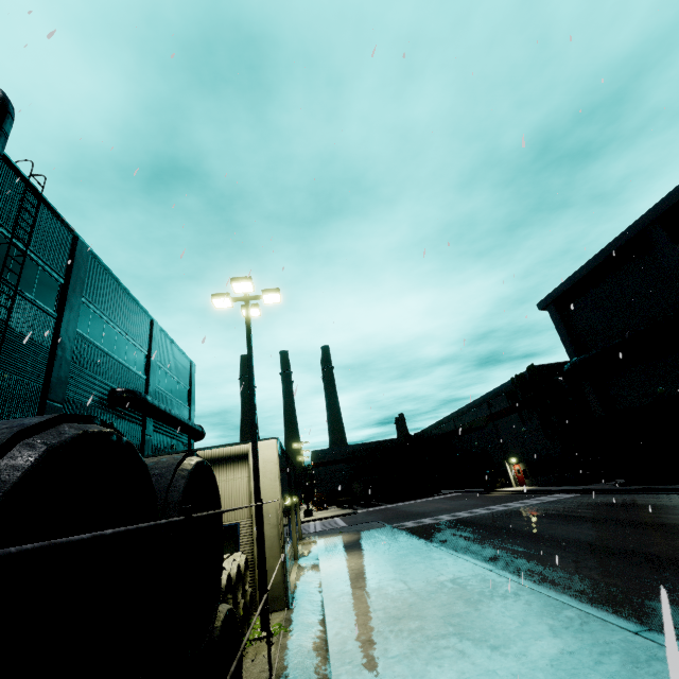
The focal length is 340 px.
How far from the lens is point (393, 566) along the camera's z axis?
1268 centimetres

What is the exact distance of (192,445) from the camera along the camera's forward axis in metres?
27.4

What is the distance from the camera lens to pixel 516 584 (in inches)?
344

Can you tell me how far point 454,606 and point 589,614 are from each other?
274 centimetres

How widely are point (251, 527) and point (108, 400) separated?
10326 mm

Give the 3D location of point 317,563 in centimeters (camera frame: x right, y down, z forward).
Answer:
(-107, 1106, 1673)

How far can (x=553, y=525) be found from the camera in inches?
645

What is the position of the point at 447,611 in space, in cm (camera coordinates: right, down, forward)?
(246, 622, 776)

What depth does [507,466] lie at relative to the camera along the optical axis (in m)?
39.7

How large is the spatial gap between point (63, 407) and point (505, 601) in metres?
15.7

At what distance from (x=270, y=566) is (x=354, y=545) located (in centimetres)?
918

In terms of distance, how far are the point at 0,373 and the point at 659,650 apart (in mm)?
16817

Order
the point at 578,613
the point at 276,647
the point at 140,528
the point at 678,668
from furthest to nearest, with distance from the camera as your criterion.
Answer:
1. the point at 276,647
2. the point at 578,613
3. the point at 140,528
4. the point at 678,668

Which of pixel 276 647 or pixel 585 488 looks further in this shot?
pixel 585 488

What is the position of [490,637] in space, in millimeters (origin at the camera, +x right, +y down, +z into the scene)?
(2804, 5520, 6297)

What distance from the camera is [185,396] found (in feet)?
91.6

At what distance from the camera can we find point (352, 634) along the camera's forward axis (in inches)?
290

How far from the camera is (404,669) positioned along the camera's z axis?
18.7 feet

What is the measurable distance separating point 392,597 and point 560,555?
21.2ft

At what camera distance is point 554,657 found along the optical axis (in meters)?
5.35

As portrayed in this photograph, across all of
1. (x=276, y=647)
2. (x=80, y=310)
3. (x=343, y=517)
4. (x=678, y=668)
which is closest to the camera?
(x=678, y=668)

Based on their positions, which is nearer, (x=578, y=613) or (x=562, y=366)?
(x=578, y=613)
